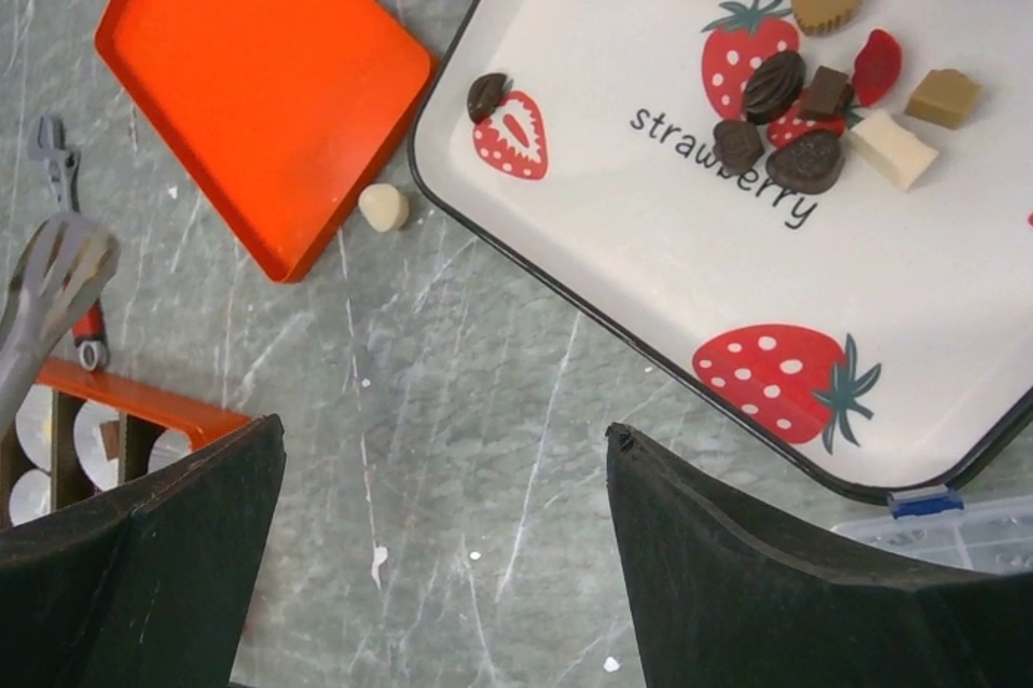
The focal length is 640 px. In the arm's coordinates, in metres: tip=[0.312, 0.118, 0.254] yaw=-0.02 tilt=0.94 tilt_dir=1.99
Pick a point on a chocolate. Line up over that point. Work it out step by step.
Chocolate: at (803, 166)
Going straight down, the gripper lands at: (669, 369)
Gap right in the picture ≈ 0.062 m
Gap up in the picture ≈ 0.101 m
Picture right, in the arm's axes = (cos(yaw), sin(yaw)) = (cos(-0.02), sin(-0.02)) = (1.000, -0.020)
Picture up, in the arm's axes = (-sin(yaw), cos(yaw)) = (0.020, 1.000)
Move = gap right × picture right + gap up × picture up = 0.062 × (1.000, -0.020) + 0.101 × (0.020, 1.000) = (0.064, 0.100) m
New position = tip + move = (0.312, 0.118) + (0.064, 0.100) = (0.376, 0.218) m
Length of the move = √(0.064² + 0.100²) = 0.119 m
Lined up before moving (within 0.02 m)? 0.119 ≥ 0.02, so no
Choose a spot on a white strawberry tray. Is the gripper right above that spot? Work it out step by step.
White strawberry tray: at (763, 284)
Going straight down, the gripper lands at: (669, 369)
Gap right in the picture ≈ 0.044 m
Gap up in the picture ≈ 0.046 m
Picture right, in the arm's axes = (cos(yaw), sin(yaw)) = (cos(-0.02), sin(-0.02)) = (1.000, -0.020)
Picture up, in the arm's axes = (-sin(yaw), cos(yaw)) = (0.020, 1.000)
Move = gap right × picture right + gap up × picture up = 0.044 × (1.000, -0.020) + 0.046 × (0.020, 1.000) = (0.045, 0.045) m
New position = tip + move = (0.312, 0.118) + (0.045, 0.045) = (0.357, 0.163) m
Length of the move = √(0.045² + 0.045²) = 0.064 m
Lined up (within 0.02 m)? 0.064 ≥ 0.02, so no
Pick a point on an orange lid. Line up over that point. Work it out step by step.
Orange lid: at (272, 84)
Going straight down, the gripper lands at: (669, 369)
Gap right in the picture ≈ -0.302 m
Gap up in the picture ≈ 0.207 m
Picture right, in the arm's axes = (cos(yaw), sin(yaw)) = (cos(-0.02), sin(-0.02)) = (1.000, -0.020)
Picture up, in the arm's axes = (-sin(yaw), cos(yaw)) = (0.020, 1.000)
Move = gap right × picture right + gap up × picture up = -0.302 × (1.000, -0.020) + 0.207 × (0.020, 1.000) = (-0.298, 0.213) m
New position = tip + move = (0.312, 0.118) + (-0.298, 0.213) = (0.014, 0.331) m
Length of the move = √((-0.298)² + 0.213²) = 0.366 m
Lined up before moving (within 0.02 m)? 0.366 ≥ 0.02, so no
